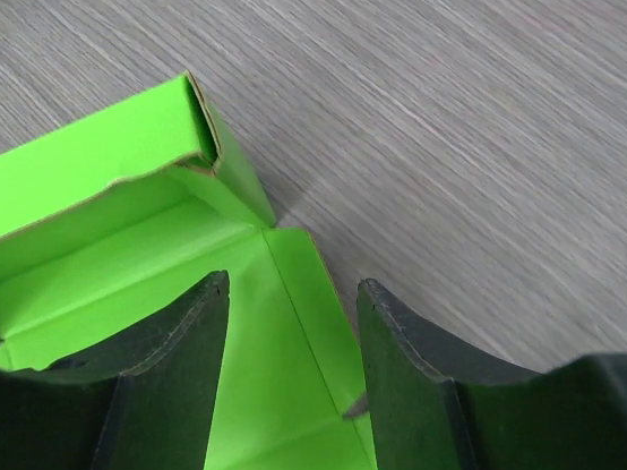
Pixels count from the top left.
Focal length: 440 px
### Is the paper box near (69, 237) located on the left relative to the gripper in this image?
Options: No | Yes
Yes

